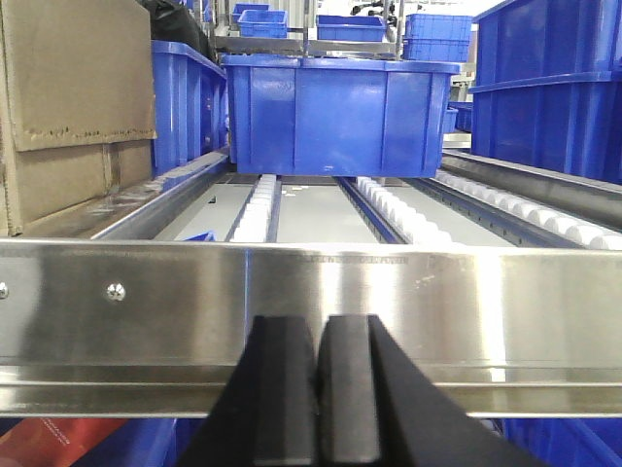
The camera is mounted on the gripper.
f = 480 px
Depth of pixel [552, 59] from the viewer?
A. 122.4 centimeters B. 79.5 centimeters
B
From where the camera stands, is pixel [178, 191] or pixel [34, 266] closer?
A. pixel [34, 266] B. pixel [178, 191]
A
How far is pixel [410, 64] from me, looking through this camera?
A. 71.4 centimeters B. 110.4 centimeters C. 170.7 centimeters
A
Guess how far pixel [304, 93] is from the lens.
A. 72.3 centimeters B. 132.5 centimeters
A
